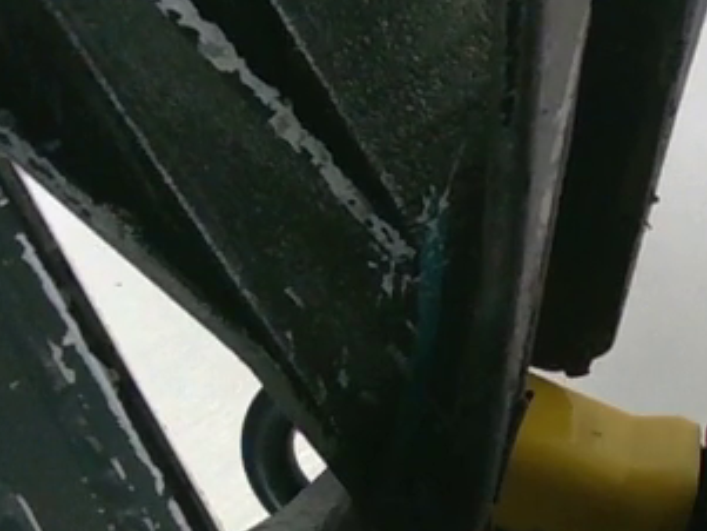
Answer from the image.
How far into the scene is pixel column 275, row 421, counting from the camera?
A. 15.1 cm B. 7.1 cm C. 3.3 cm

A

From this vantage point, how far off is pixel column 165, row 348?
A. 33.2 cm B. 135.2 cm C. 84.7 cm D. 53.0 cm

A

If you measured from the camera, would pixel column 318, row 440 or pixel column 503, row 170 be closer?
A. pixel column 318, row 440 B. pixel column 503, row 170

B

Guess how far pixel column 567, row 111 is from the lens.
A. 8.6 cm B. 14.8 cm C. 5.0 cm D. 25.6 cm

A

How far off is pixel column 503, row 170 from pixel column 567, row 111?

0.8 cm.

From the camera's point of view, which is nearer: pixel column 487, row 424 or pixel column 254, row 409?
A. pixel column 487, row 424 B. pixel column 254, row 409

A

